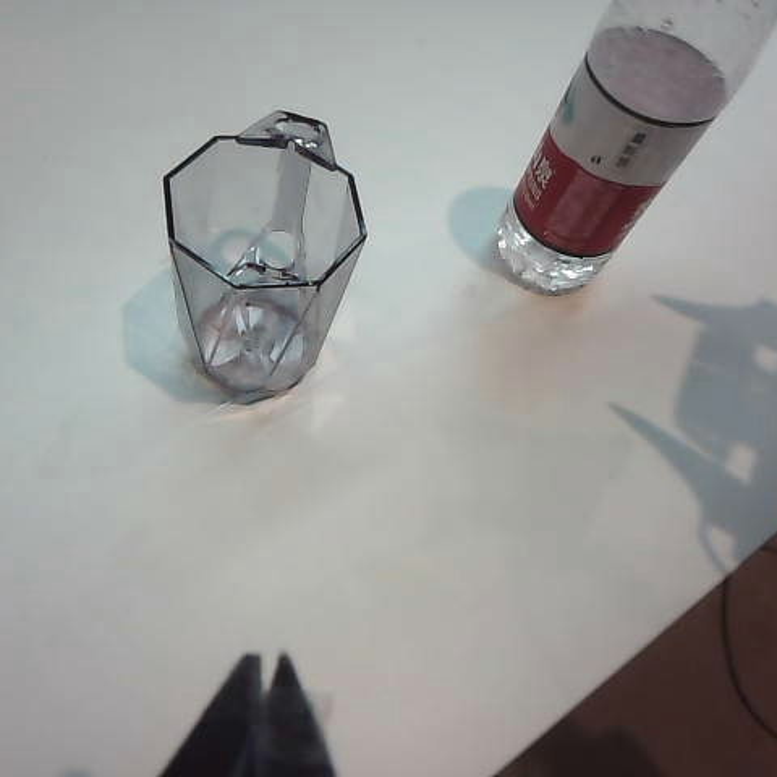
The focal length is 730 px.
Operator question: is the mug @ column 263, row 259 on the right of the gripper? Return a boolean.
false

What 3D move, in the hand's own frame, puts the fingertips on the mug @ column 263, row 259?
left 3.2 cm, then down 4.5 cm, then forward 29.8 cm

